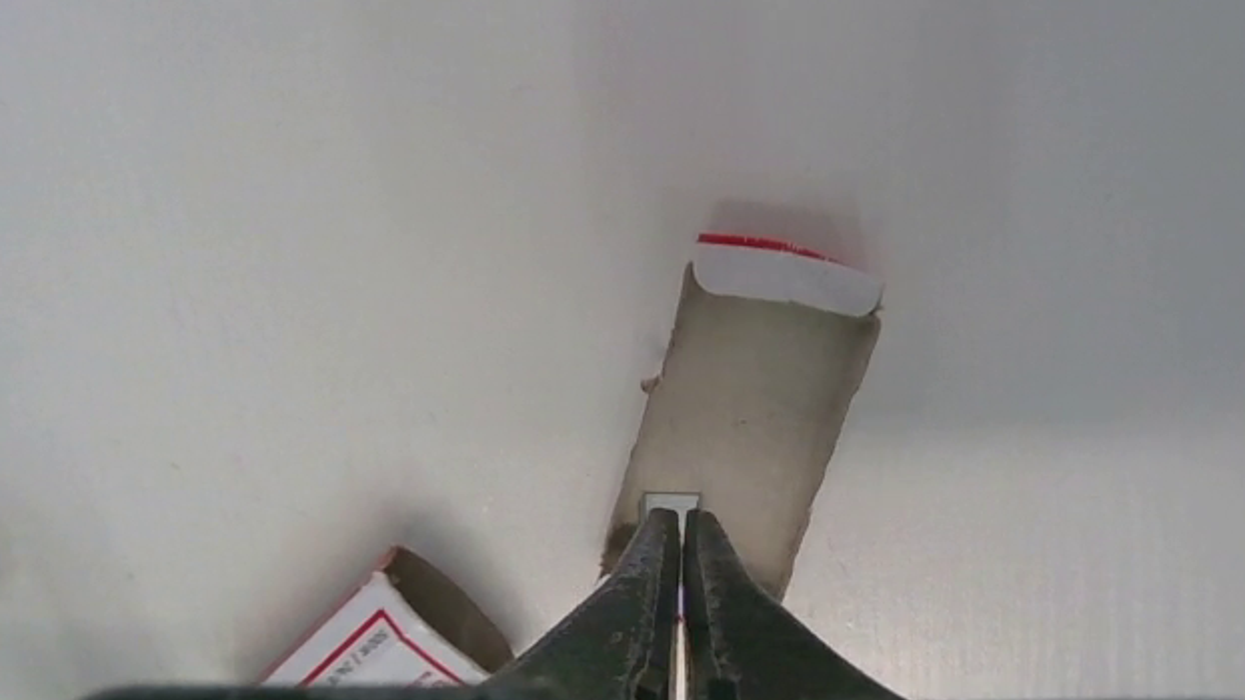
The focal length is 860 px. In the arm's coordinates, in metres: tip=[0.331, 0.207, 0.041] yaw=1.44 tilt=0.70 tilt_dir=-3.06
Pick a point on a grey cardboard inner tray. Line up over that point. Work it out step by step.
Grey cardboard inner tray: at (759, 397)
Spot straight below the gripper: (703, 482)
Gap right in the picture: about 0.012 m
Gap up in the picture: about 0.019 m
Picture right, in the arm's axes = (cos(yaw), sin(yaw)) = (cos(1.44), sin(1.44)) = (0.130, 0.991)
Picture up, in the arm's axes = (-sin(yaw), cos(yaw)) = (-0.991, 0.130)
Move = gap right * picture right + gap up * picture up = 0.012 * (0.130, 0.991) + 0.019 * (-0.991, 0.130) = (-0.017, 0.014) m
New position = tip + move = (0.331, 0.207) + (-0.017, 0.014) = (0.314, 0.221) m
Length of the move = sqrt((-0.017)^2 + 0.014^2) = 0.022 m
Lined up before the move (within 0.02 m)? 0.022 >= 0.02, so no
